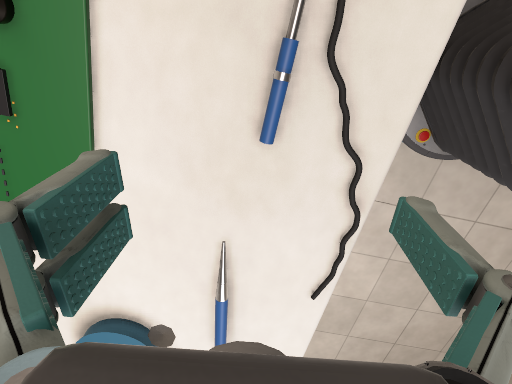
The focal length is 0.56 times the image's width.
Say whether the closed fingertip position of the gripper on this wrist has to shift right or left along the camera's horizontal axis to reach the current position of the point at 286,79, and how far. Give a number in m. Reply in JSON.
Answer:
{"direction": "right", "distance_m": 0.039}

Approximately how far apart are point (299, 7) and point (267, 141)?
0.17 meters

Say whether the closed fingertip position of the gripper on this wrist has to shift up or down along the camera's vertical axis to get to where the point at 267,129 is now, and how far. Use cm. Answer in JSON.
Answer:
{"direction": "up", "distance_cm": 9.6}

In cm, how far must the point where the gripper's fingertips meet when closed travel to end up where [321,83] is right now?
33.4

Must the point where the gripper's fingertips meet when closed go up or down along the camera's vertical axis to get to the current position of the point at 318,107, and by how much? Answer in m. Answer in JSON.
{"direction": "up", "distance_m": 0.129}

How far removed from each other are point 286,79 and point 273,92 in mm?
24

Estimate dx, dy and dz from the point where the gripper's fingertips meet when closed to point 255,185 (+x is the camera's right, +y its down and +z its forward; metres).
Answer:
(-0.002, -0.017, 0.354)

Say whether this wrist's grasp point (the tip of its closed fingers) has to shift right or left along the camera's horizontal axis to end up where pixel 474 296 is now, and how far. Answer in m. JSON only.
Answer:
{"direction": "right", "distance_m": 0.065}

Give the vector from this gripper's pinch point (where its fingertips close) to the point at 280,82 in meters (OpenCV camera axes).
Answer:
(0.031, -0.152, 0.260)

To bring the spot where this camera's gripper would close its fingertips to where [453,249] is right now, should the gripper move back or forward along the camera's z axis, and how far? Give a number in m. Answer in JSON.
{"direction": "back", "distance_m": 0.037}

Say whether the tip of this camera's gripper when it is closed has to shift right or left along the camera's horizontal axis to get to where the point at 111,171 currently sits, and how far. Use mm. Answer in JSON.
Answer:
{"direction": "left", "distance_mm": 60}

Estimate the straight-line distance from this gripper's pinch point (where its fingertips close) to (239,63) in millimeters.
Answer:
327

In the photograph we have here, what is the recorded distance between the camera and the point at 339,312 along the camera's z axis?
1.67 m

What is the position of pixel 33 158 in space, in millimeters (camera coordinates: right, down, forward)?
(-349, -53, 460)

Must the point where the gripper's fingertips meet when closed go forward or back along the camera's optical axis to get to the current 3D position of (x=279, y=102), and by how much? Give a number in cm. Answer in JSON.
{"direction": "forward", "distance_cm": 27.2}

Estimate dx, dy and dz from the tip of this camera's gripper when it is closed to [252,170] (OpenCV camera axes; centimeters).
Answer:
(-0.7, -4.1, 34.2)

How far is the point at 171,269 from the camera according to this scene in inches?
22.56

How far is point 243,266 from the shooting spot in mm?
566

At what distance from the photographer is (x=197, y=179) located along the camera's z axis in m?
0.48
